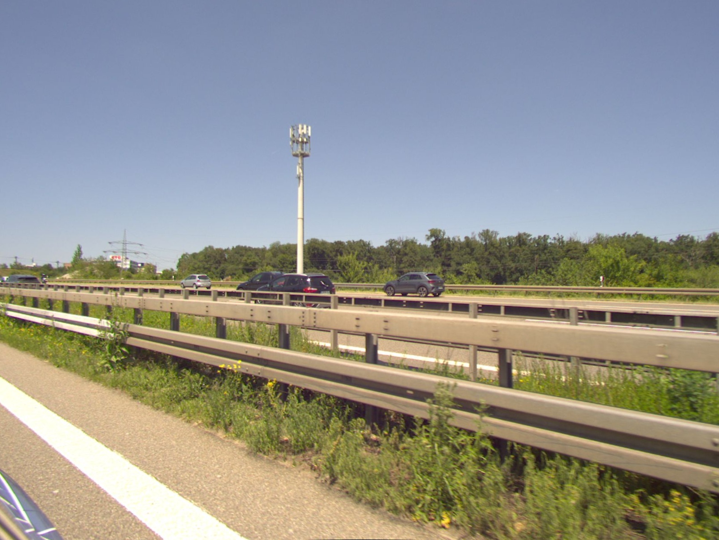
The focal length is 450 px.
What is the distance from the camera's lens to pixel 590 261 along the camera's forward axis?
31.2 meters

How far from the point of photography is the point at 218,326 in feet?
29.4

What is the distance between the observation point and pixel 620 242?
27089 mm

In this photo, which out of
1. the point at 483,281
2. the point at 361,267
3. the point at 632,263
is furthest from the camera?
the point at 361,267

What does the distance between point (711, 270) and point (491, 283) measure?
12.9 m

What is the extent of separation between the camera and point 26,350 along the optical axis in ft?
29.1

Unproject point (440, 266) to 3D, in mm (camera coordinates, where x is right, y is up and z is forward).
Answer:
(6601, 281, 36447)

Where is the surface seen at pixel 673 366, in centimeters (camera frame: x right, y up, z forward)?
(170, -50, 240)

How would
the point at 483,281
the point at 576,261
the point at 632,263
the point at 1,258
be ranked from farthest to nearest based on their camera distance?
the point at 1,258 → the point at 483,281 → the point at 576,261 → the point at 632,263

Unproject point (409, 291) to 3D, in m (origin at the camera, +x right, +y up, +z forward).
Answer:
(3.18, -1.32, 28.55)

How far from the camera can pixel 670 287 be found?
25514mm

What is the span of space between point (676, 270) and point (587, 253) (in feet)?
20.7

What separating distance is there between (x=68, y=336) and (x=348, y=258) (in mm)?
34971

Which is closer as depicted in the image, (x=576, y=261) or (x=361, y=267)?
(x=576, y=261)

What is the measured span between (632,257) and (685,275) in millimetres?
2869

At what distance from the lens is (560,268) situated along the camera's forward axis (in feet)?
105

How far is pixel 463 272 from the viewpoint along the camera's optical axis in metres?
34.8

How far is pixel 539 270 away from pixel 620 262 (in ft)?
23.2

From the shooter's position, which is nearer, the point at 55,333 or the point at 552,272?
the point at 55,333

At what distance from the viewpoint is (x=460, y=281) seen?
86.7 feet

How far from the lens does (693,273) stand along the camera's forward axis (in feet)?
84.1

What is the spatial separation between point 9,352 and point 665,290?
1017 inches

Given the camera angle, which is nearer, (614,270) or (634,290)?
(634,290)
